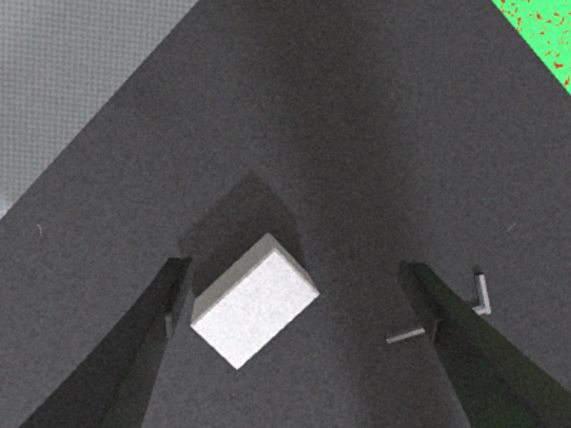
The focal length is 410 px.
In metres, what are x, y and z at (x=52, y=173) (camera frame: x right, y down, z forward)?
(-0.132, -0.023, 0.225)

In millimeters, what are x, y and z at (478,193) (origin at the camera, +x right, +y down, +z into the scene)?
(122, -13, 264)

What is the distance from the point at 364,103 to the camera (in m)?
0.243

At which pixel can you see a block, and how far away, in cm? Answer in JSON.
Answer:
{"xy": [252, 301], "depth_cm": 21.7}

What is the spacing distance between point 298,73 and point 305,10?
0.035 metres

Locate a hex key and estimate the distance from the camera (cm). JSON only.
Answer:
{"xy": [480, 309], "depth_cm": 27.4}

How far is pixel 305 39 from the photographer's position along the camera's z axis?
23.1cm

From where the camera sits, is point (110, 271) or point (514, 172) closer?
point (110, 271)

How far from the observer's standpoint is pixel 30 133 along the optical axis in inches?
42.55

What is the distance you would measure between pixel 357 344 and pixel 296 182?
0.373 ft

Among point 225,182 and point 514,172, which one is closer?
point 225,182

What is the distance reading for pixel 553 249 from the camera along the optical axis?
279mm

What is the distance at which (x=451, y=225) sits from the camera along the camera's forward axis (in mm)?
265

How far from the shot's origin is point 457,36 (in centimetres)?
24.3

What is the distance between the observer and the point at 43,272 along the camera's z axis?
0.235 metres

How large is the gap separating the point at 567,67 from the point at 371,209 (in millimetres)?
149

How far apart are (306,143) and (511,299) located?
17.3cm

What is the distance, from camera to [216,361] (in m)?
0.260
